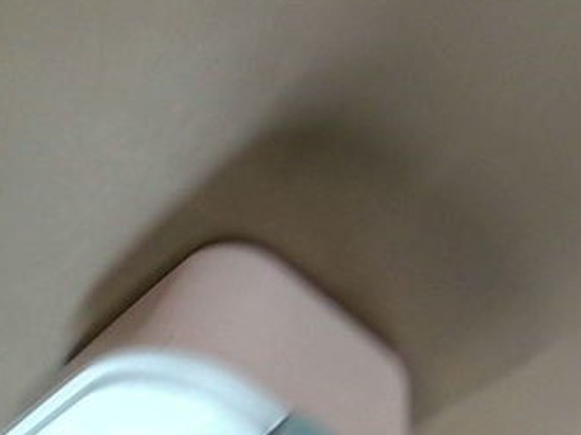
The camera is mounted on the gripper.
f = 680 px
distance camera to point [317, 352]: 40.9 centimetres
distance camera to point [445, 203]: 41.1 centimetres
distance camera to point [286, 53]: 38.1 centimetres
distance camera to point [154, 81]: 40.7 centimetres
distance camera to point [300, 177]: 42.2 centimetres
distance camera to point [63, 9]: 39.5 centimetres
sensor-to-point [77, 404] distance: 34.6 centimetres
